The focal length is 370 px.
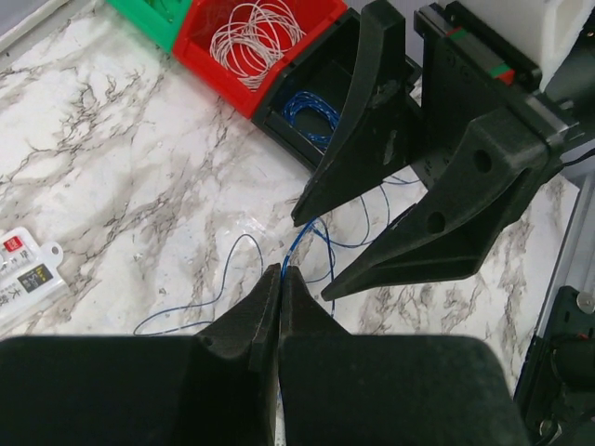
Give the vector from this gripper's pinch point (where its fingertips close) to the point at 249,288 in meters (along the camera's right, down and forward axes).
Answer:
(-0.049, 0.048, 0.252)

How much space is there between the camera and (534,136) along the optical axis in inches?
4.22

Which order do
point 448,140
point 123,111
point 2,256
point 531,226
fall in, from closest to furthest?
point 448,140, point 2,256, point 123,111, point 531,226

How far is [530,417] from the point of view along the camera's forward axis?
1.427 feet

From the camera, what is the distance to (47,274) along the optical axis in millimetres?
354

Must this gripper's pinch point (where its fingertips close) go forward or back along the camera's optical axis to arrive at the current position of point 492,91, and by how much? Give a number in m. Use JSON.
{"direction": "back", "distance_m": 0.032}

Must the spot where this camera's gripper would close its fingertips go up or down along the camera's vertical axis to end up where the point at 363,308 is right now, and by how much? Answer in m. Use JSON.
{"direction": "down", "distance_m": 0.077}

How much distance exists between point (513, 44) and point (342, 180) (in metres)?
0.103

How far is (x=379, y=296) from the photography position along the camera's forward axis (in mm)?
436

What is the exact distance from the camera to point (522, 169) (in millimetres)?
109

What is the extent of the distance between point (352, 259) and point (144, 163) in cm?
26.5

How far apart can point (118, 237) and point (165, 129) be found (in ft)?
0.449

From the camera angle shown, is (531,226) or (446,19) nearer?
(446,19)

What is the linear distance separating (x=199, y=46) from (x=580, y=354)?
1.882 ft

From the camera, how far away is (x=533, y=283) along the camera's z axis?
49.4 cm

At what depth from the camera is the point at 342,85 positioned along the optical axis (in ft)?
1.641

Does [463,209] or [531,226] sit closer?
[463,209]

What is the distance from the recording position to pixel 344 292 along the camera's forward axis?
0.616 feet

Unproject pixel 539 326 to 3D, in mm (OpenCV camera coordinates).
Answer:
(318, 132, 479)

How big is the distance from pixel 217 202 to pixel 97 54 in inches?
9.13

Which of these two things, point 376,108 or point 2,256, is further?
point 2,256

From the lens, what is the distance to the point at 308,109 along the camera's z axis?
47.3 centimetres

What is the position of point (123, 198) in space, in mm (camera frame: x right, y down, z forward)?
(-193, -32, 394)

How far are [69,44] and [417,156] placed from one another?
44.4 cm

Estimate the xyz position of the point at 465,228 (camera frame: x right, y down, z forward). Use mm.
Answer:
(77, 0, 170)

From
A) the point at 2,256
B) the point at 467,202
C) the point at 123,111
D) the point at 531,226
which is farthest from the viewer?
the point at 531,226

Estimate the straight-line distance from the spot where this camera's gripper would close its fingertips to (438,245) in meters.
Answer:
0.077
